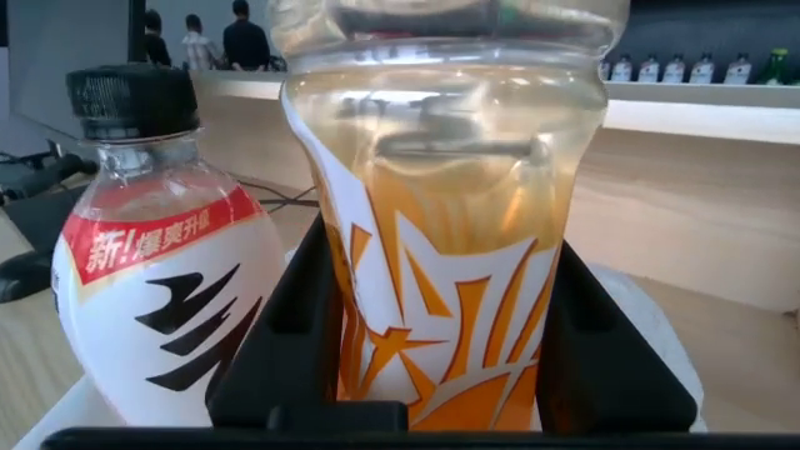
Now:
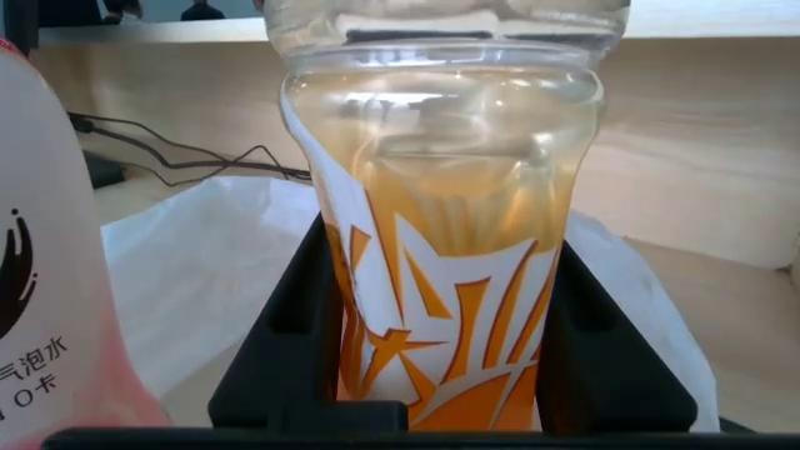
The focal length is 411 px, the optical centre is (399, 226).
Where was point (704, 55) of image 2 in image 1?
hidden
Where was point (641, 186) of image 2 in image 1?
[660, 234]
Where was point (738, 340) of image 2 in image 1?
[741, 378]
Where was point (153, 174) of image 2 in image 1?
hidden
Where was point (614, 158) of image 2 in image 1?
[635, 209]
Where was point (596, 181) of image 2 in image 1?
[619, 228]
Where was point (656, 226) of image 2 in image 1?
[674, 269]
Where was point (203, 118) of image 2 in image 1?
[263, 156]
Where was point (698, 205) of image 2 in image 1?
[711, 253]
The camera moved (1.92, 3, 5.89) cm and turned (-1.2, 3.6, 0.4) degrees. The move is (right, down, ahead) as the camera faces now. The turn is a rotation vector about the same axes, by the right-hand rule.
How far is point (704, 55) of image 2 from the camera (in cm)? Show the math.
Same point in image 1: hidden, so can't triangulate
Estimated depth ≈ 27.4 cm
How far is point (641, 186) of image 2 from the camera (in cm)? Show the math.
Same point in image 1: (660, 234)
Lens distortion: small
Without the rotation = (660, 234) rotated by (1.2, -3.6, -0.4) degrees = (625, 224)
Parallax in y = 224 - 186 = 38 px
Pixels from centre = 224 - 226 = -2 px
Depth = (focal length · move down - pixels from centre · move ahead) / parallax = (411 · 3 - (-2) · 5.89) / 38 = (1233 - (-11.78)) / 38 = 1244.78 / 38 = 32.8 cm
